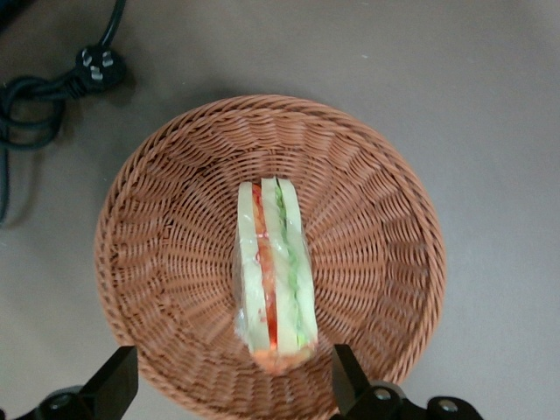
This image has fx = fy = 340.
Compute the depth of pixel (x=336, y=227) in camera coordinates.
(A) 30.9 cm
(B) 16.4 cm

A

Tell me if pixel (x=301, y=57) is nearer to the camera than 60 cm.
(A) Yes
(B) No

A

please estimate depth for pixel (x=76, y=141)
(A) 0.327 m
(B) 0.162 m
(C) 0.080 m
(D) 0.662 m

A

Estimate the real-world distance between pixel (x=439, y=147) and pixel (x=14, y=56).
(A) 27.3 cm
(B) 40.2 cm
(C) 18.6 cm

B

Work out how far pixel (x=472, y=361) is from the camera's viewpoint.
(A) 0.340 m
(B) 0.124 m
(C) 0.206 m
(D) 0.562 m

A

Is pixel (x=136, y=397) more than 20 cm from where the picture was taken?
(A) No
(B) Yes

B

